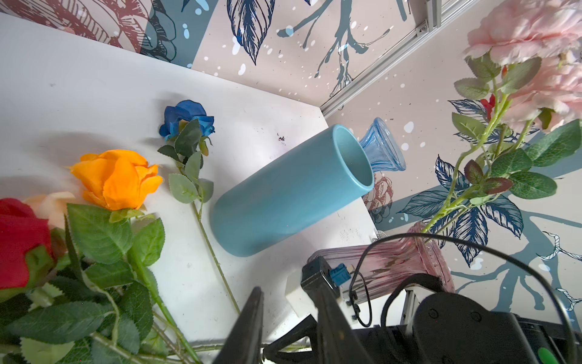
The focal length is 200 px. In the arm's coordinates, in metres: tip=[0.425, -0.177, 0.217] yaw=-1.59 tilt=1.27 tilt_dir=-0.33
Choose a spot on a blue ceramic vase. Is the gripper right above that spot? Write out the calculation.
Blue ceramic vase: at (320, 176)
Where the gripper would land: (153, 328)
Error right in the image ≈ 0.050 m
Error up in the image ≈ 0.099 m
Image right, in the arm's axes = (cos(yaw), sin(yaw)) = (cos(-1.59), sin(-1.59)) = (-0.019, -1.000)
Image up, in the arm's axes = (-sin(yaw), cos(yaw)) = (1.000, -0.019)
Move = error right · image right + error up · image up = 0.050 · (-0.019, -1.000) + 0.099 · (1.000, -0.019) = (0.098, -0.052) m
Target = tip + move = (0.425, -0.177) + (0.098, -0.052) = (0.523, -0.229) m
Distance to move = √(0.098² + (-0.052)²) = 0.111 m
Lined up (within 0.02 m)? 0.111 ≥ 0.02, so no
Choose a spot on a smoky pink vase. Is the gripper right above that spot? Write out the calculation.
Smoky pink vase: at (397, 259)
Where the gripper would land: (153, 328)
Error right in the image ≈ 0.252 m
Error up in the image ≈ 0.078 m
Image right, in the arm's axes = (cos(yaw), sin(yaw)) = (cos(-1.59), sin(-1.59)) = (-0.019, -1.000)
Image up, in the arm's axes = (-sin(yaw), cos(yaw)) = (1.000, -0.019)
Move = error right · image right + error up · image up = 0.252 · (-0.019, -1.000) + 0.078 · (1.000, -0.019) = (0.073, -0.253) m
Target = tip + move = (0.425, -0.177) + (0.073, -0.253) = (0.498, -0.430) m
Distance to move = √(0.073² + (-0.253)²) = 0.263 m
Lined up (within 0.02 m)? 0.263 ≥ 0.02, so no
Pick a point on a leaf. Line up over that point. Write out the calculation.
Leaf: at (102, 239)
Where the gripper would land: (153, 328)
Error right in the image ≈ -0.072 m
Error up in the image ≈ 0.057 m
Image right, in the arm's axes = (cos(yaw), sin(yaw)) = (cos(-1.59), sin(-1.59)) = (-0.019, -1.000)
Image up, in the arm's axes = (-sin(yaw), cos(yaw)) = (1.000, -0.019)
Move = error right · image right + error up · image up = -0.072 · (-0.019, -1.000) + 0.057 · (1.000, -0.019) = (0.058, 0.071) m
Target = tip + move = (0.425, -0.177) + (0.058, 0.071) = (0.483, -0.106) m
Distance to move = √(0.058² + 0.071²) = 0.092 m
Lined up before the move (within 0.02 m)? 0.092 ≥ 0.02, so no
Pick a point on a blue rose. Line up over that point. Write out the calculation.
Blue rose: at (188, 110)
Where the gripper would land: (153, 328)
Error right in the image ≈ -0.055 m (as if seen from straight overhead; perspective puts the point's pixel right of the landing spot)
Error up in the image ≈ 0.232 m
Image right, in the arm's axes = (cos(yaw), sin(yaw)) = (cos(-1.59), sin(-1.59)) = (-0.019, -1.000)
Image up, in the arm's axes = (-sin(yaw), cos(yaw)) = (1.000, -0.019)
Move = error right · image right + error up · image up = -0.055 · (-0.019, -1.000) + 0.232 · (1.000, -0.019) = (0.233, 0.051) m
Target = tip + move = (0.425, -0.177) + (0.233, 0.051) = (0.658, -0.126) m
Distance to move = √(0.233² + 0.051²) = 0.239 m
Lined up before the move (within 0.02 m)? 0.239 ≥ 0.02, so no
